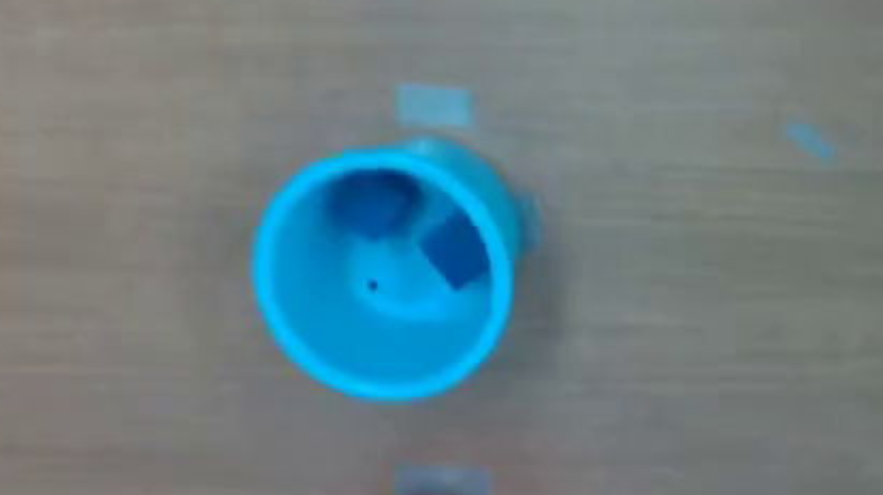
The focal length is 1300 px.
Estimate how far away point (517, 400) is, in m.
0.586
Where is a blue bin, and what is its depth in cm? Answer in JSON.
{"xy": [387, 318], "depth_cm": 56.9}
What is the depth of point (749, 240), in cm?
55.7
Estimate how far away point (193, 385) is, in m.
0.598
